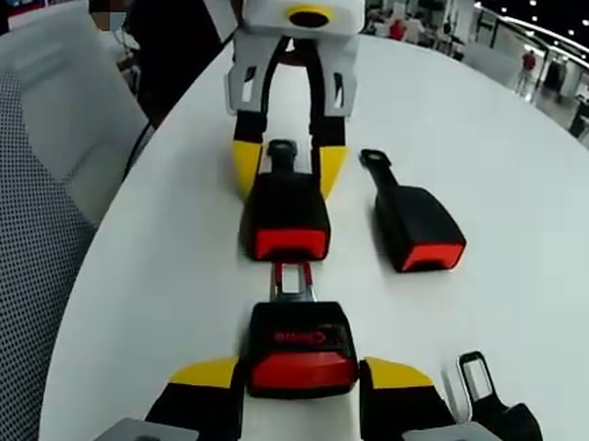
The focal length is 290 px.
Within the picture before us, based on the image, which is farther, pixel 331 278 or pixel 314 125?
pixel 314 125

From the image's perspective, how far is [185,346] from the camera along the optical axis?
140 millimetres

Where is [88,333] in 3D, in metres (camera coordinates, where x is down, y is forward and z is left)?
(0.070, 0.134, 0.126)

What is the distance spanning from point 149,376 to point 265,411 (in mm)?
64

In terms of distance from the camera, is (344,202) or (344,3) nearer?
(344,3)

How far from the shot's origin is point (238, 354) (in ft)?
0.461

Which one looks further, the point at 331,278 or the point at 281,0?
the point at 331,278

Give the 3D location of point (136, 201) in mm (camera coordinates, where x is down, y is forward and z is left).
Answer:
(-16, 222, 136)

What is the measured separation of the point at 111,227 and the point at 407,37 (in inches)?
226.18

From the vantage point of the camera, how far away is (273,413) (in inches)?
4.69

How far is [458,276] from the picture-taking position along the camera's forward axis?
0.618 ft

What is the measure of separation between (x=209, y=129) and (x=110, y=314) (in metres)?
0.242

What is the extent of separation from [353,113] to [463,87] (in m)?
0.538

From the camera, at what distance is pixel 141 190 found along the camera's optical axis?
9.12 inches

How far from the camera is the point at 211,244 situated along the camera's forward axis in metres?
0.195

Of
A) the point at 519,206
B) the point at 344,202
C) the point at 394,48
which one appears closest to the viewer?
the point at 344,202

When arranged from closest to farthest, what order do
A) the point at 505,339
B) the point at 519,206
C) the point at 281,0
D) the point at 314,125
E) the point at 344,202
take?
the point at 281,0, the point at 505,339, the point at 314,125, the point at 344,202, the point at 519,206

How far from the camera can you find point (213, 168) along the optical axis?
261mm

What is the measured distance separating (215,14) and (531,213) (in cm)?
108.4

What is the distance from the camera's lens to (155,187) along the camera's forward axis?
23.6 centimetres

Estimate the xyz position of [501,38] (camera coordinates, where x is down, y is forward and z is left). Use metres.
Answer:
(-3.608, 3.723, -4.127)

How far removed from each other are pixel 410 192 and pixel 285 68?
46.5cm

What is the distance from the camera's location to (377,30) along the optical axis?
4669 millimetres
